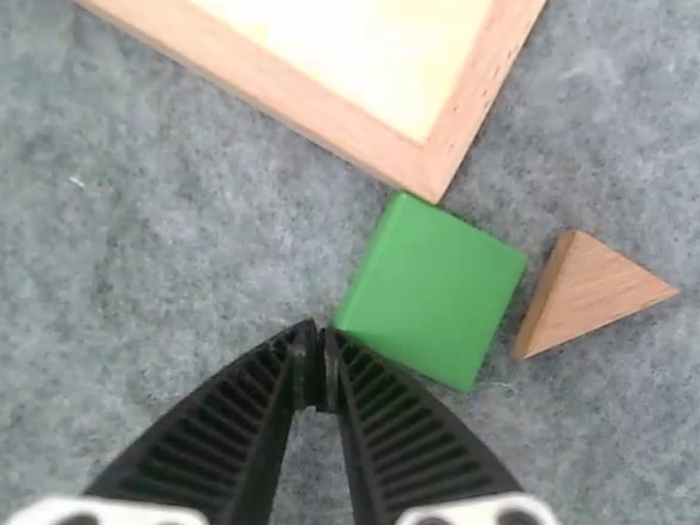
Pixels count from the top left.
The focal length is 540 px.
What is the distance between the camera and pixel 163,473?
Close to 83 mm.
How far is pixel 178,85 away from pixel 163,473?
79 mm
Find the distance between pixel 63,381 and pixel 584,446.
~127 mm
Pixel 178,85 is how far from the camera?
I'd estimate 118 mm.
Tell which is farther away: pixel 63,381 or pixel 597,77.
Pixel 597,77 is more distant.
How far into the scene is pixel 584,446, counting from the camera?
Maybe 143 mm.
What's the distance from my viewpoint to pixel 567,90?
Estimated at 137 mm.
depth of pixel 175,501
About 78 mm.
